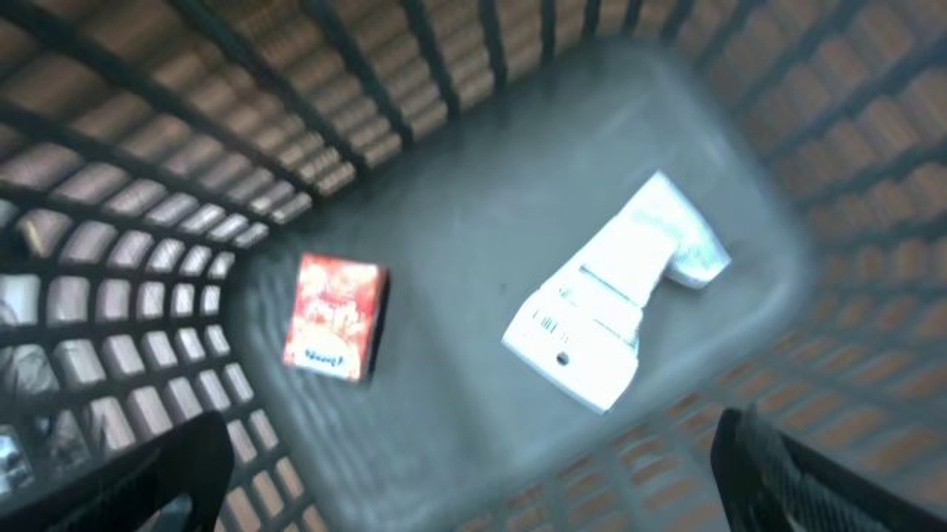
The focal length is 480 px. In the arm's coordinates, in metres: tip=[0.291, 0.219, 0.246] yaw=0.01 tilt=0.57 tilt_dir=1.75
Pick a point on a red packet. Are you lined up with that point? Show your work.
Red packet: at (341, 285)
Where the gripper would land: (510, 354)
Offset right in the picture ≈ -0.109 m
Offset up in the picture ≈ 0.044 m
Picture right, in the arm's axes = (cos(yaw), sin(yaw)) = (cos(0.01), sin(0.01)) = (1.000, 0.010)
Picture up, in the arm's axes = (-sin(yaw), cos(yaw)) = (-0.010, 1.000)
Move = offset right × picture right + offset up × picture up = -0.109 × (1.000, 0.010) + 0.044 × (-0.010, 1.000) = (-0.109, 0.043) m
New position = tip + move = (0.291, 0.219) + (-0.109, 0.043) = (0.182, 0.262) m
Distance to move = √((-0.109)² + 0.043²) = 0.117 m
Lined up (within 0.02 m)? 0.117 ≥ 0.02, so no
